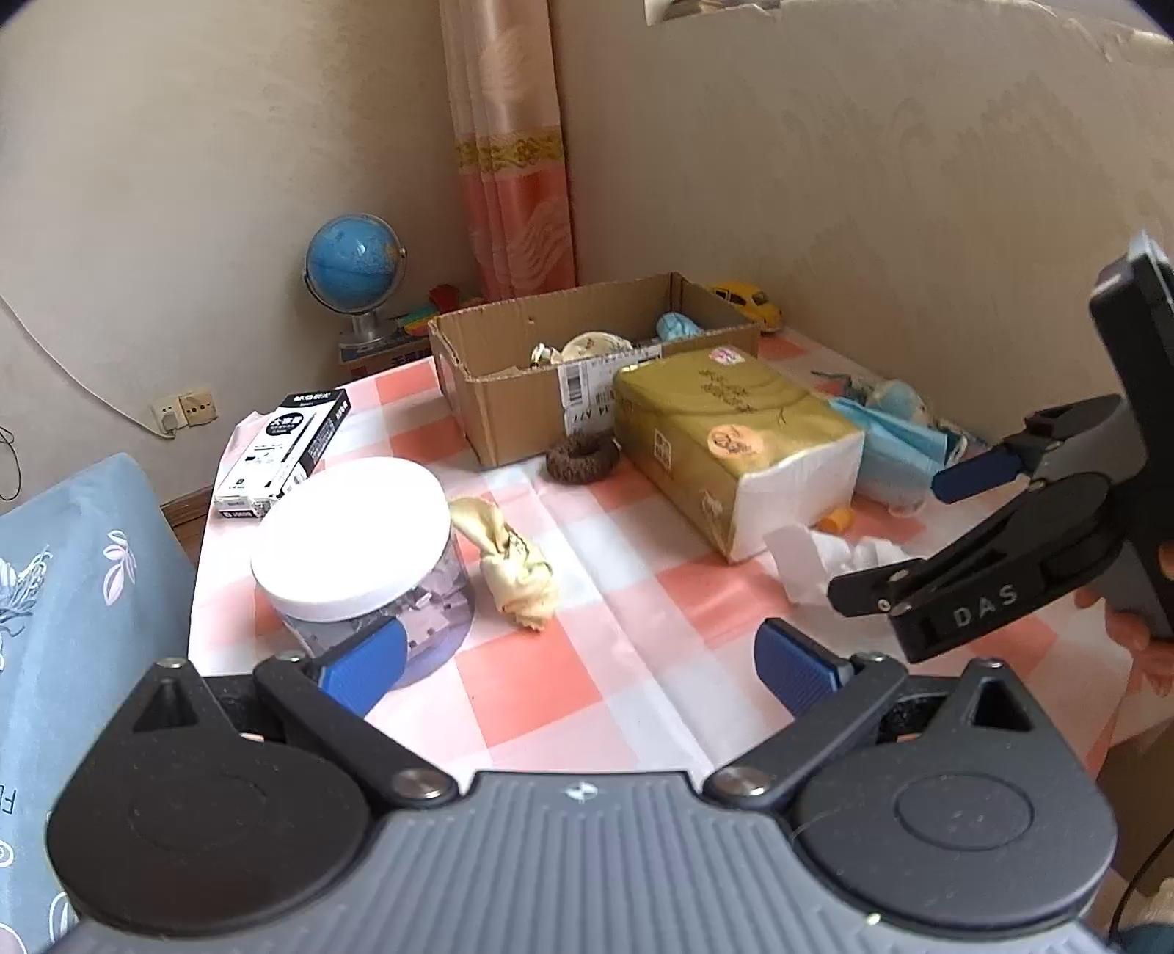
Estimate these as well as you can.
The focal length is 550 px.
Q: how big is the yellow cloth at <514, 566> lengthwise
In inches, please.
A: It comes to about 3.0 inches.
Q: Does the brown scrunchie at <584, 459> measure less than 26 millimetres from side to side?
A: nope
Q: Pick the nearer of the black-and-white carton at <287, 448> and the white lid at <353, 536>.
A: The white lid, it seems.
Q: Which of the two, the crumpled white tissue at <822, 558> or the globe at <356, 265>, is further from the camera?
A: The globe lies farther out.
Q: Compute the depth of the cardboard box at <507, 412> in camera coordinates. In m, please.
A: It's 0.346 metres away.
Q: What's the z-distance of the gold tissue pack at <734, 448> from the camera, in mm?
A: Its depth is about 268 millimetres.
